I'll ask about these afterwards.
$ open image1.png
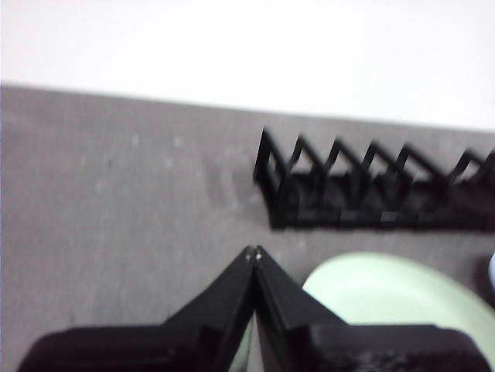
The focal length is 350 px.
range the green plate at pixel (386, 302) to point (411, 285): 3.6 cm
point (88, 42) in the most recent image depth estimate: 63.0 cm
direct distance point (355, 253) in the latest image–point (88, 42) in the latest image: 57.7 cm
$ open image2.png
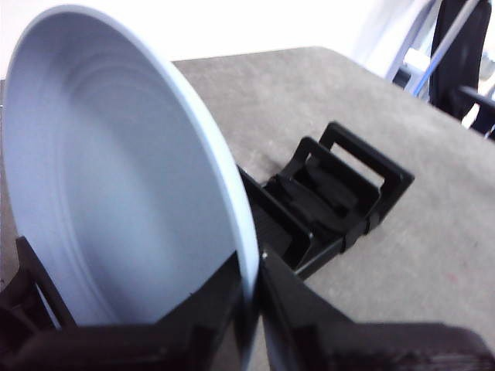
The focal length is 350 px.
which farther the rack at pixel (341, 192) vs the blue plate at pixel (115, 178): the rack
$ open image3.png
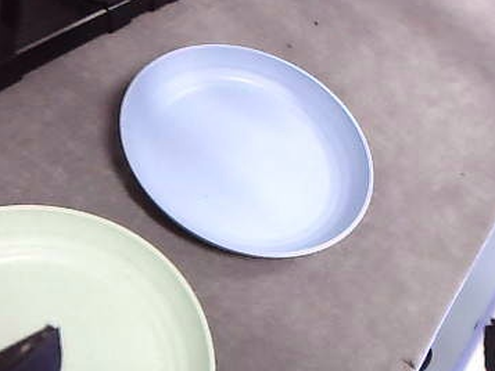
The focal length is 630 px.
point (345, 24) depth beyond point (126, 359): 27.0 cm
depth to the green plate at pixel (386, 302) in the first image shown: 33.7 cm
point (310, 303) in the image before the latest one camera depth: 8.8 cm
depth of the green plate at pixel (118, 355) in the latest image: 37.2 cm
